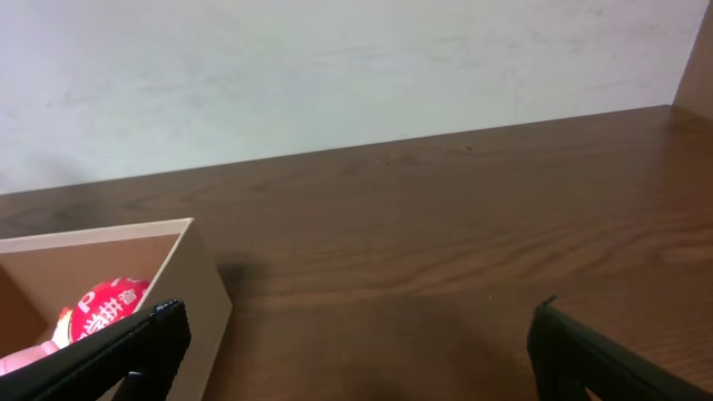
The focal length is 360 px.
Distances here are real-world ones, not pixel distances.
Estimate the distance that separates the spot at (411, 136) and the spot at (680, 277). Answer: 39.7 cm
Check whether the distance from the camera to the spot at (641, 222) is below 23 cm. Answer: no
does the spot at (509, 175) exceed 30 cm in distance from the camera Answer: yes
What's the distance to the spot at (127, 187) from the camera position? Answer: 59.0 cm
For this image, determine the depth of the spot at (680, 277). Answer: 29.8 cm
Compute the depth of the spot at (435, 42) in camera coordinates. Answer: 53.3 cm
